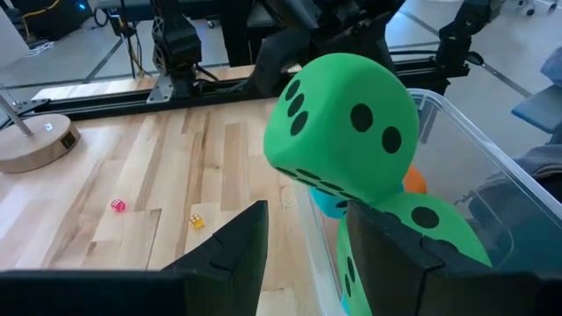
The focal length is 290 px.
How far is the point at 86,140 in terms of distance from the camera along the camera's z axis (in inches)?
21.92

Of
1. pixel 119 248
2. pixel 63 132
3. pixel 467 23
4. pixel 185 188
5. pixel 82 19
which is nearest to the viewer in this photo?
pixel 119 248

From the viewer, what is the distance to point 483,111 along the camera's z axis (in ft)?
5.874

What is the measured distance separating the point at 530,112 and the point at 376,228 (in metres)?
0.809

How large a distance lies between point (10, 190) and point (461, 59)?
90.9 centimetres

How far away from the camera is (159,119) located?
23.53 inches

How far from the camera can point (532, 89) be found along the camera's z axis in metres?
1.964

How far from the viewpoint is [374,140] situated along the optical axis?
0.170 meters

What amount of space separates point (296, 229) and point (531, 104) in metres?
0.682

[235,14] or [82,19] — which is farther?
[82,19]

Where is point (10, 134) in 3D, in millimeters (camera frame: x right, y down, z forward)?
(-515, -49, 530)

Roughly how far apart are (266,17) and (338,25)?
0.692 metres

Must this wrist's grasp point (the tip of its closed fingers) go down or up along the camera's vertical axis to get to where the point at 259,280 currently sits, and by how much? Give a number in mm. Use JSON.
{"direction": "down", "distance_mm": 18}

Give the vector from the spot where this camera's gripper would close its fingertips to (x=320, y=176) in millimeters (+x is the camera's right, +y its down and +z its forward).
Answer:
(12, -9, 62)

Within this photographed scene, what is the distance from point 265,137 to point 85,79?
11.081 feet

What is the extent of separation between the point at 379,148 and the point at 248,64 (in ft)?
2.815

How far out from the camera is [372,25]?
10.70 inches

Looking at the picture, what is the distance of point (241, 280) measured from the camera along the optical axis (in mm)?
65

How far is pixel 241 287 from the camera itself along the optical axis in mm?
66

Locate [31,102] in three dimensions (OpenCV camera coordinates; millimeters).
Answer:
(-579, -134, 646)

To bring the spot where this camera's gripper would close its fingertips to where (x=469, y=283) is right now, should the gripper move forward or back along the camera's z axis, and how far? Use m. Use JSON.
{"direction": "back", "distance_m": 0.063}

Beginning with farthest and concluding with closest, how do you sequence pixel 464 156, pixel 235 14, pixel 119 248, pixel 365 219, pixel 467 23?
pixel 235 14
pixel 467 23
pixel 119 248
pixel 464 156
pixel 365 219

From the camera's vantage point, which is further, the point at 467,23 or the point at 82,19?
the point at 82,19

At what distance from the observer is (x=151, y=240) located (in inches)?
14.94

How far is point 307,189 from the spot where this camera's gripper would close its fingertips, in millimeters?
321

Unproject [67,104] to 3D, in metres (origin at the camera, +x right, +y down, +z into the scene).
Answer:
(-0.492, -0.129, 0.640)

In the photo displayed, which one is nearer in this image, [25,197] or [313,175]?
[313,175]
